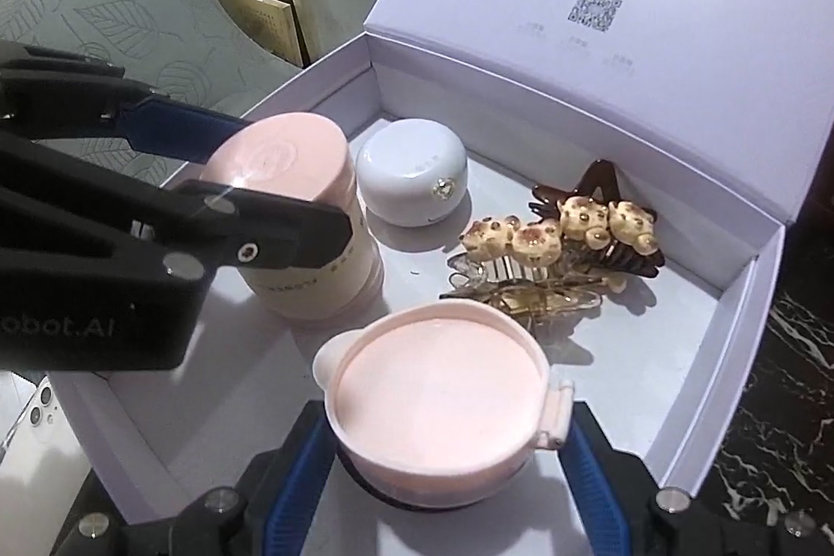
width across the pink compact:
5.7 cm
